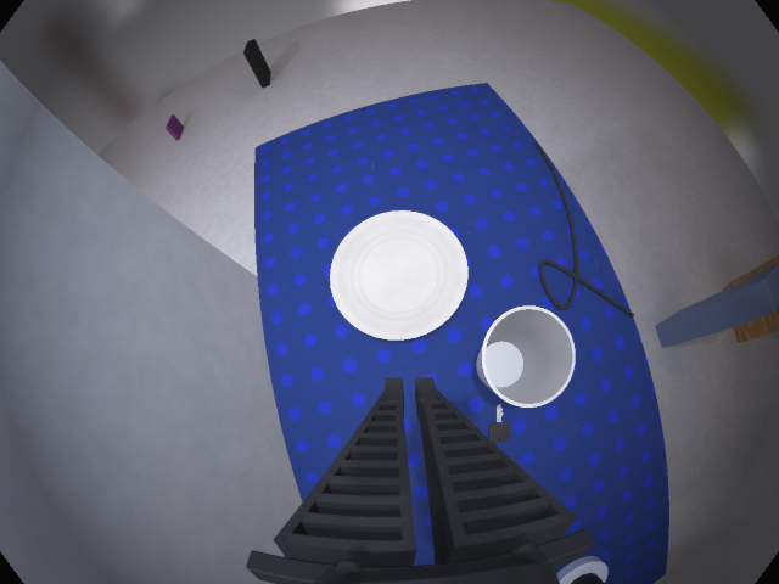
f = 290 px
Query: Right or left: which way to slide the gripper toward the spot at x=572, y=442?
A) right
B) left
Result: A)
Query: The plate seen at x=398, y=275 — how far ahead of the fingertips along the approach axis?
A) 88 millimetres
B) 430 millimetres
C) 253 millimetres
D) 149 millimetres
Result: C)
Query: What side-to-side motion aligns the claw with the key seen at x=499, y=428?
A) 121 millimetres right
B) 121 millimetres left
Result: A)
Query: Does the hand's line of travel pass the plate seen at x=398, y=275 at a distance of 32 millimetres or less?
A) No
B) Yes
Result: B)
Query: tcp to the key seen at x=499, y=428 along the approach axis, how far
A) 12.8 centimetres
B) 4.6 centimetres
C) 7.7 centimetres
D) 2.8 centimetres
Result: A)
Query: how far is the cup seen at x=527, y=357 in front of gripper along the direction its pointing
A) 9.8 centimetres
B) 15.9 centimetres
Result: B)
